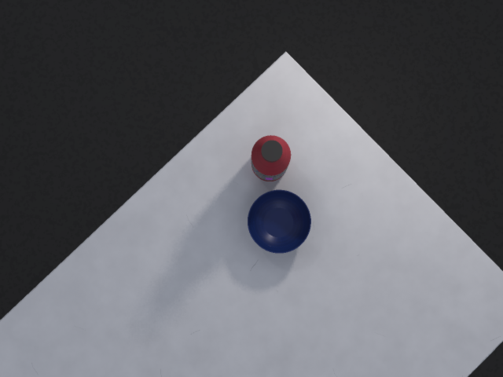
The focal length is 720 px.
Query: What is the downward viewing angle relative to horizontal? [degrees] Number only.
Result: 84
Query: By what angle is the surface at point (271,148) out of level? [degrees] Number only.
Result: 0
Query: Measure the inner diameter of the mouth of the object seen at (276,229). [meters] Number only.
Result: 0.095
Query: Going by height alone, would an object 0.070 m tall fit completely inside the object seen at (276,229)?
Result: no
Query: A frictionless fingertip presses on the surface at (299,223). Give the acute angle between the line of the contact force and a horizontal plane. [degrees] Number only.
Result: 53
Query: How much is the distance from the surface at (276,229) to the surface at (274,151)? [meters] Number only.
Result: 0.172
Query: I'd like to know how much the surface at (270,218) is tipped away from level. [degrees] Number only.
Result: 0
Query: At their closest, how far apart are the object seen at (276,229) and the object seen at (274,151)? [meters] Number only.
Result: 0.017
